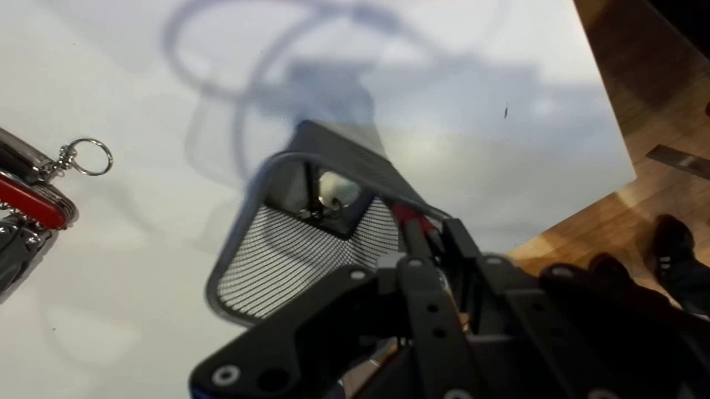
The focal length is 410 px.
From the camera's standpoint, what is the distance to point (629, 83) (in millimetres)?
1057

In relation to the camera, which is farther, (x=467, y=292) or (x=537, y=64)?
(x=537, y=64)

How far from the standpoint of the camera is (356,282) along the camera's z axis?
11.6 cm

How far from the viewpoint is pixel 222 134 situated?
0.883 ft

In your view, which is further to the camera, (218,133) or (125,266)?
(125,266)

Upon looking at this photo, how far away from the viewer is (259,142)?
274 mm

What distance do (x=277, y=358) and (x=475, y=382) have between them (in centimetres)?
4.2

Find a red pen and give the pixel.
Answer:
(410, 212)

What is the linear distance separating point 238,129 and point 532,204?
22.2 centimetres

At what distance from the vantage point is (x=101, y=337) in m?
0.337

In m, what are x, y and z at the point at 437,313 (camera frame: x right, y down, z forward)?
(0.019, 0.026, 0.096)

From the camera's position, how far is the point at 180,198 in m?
0.287

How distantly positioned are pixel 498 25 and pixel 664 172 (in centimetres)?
126.3

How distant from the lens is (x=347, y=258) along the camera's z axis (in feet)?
0.969

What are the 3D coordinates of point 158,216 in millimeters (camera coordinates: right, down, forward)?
(-143, 10, 292)

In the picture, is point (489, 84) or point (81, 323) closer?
point (489, 84)

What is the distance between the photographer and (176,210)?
291mm
